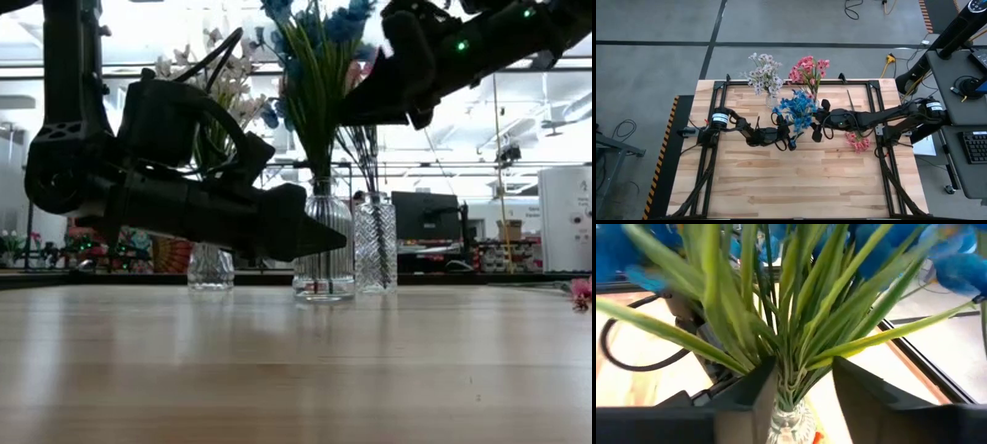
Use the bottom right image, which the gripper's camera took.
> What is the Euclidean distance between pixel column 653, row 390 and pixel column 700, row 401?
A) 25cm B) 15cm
B
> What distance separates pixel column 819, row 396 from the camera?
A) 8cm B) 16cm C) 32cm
C
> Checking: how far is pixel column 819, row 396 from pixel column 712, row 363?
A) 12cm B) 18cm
B
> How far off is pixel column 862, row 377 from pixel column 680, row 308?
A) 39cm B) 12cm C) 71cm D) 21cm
D
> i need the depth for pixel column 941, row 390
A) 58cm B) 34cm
B
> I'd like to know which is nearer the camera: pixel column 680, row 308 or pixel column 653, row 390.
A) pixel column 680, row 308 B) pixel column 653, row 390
A
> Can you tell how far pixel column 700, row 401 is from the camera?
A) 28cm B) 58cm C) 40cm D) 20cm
D
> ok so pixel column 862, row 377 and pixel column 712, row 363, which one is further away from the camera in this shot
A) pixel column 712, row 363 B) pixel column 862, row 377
A
